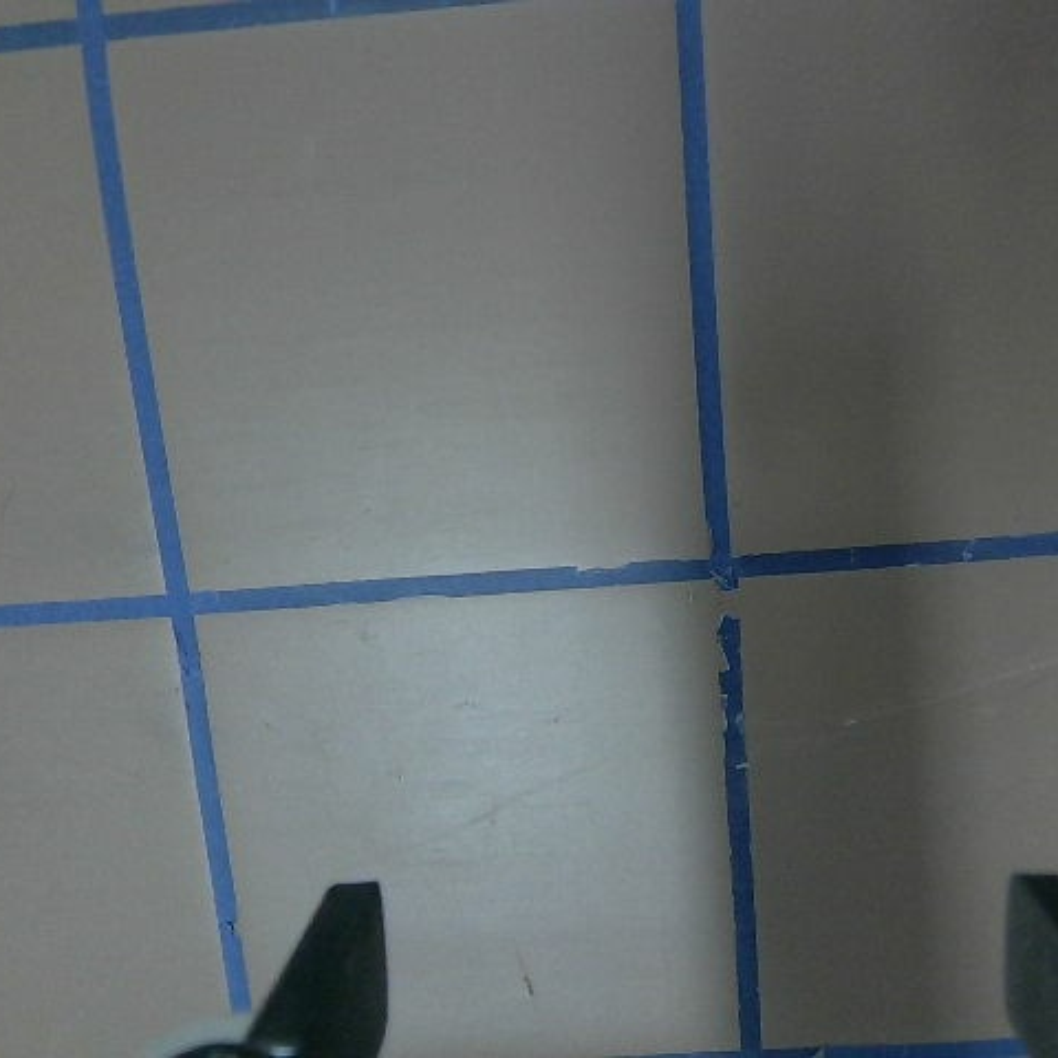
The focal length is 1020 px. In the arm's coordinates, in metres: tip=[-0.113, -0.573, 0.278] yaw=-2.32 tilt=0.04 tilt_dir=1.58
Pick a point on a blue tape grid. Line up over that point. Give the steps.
Blue tape grid: at (131, 274)
Where the gripper would land: (660, 575)
Error right in the image ≈ -0.217 m
Error up in the image ≈ 0.132 m
Image right, in the arm's axes = (cos(yaw), sin(yaw)) = (cos(-2.32), sin(-2.32)) = (-0.681, -0.732)
Image up, in the arm's axes = (-sin(yaw), cos(yaw)) = (0.732, -0.681)
Move = error right · image right + error up · image up = -0.217 · (-0.681, -0.732) + 0.132 · (0.732, -0.681) = (0.244, 0.069) m
Target = tip + move = (-0.113, -0.573) + (0.244, 0.069) = (0.131, -0.504) m
Distance to move = √(0.244² + 0.069²) = 0.254 m
Already lined up (within 0.02 m)? 0.254 ≥ 0.02, so no
